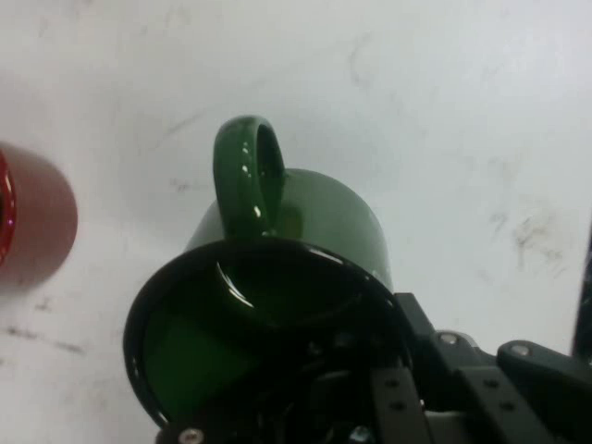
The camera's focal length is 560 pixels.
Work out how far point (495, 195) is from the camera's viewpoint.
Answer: Depth: 34.1 centimeters.
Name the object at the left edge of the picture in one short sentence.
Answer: It looks like a red mug or cup, partly out of view.
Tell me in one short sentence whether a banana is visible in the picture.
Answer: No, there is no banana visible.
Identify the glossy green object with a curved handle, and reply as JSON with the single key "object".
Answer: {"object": "mug"}
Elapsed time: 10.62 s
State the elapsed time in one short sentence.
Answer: The elapsed time is 10.62 s.
